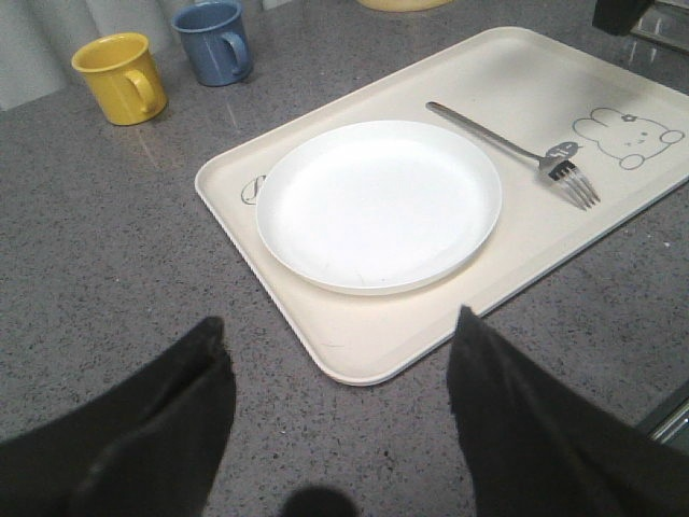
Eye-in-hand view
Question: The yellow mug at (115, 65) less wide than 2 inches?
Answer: No.

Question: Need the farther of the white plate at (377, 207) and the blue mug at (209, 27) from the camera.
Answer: The blue mug.

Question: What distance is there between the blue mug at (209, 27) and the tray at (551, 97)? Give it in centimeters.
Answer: Approximately 36.3 centimeters.

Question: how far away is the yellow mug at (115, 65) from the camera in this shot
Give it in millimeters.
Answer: Approximately 500 millimeters.

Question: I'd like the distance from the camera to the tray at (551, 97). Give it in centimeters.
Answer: Approximately 47.9 centimeters.

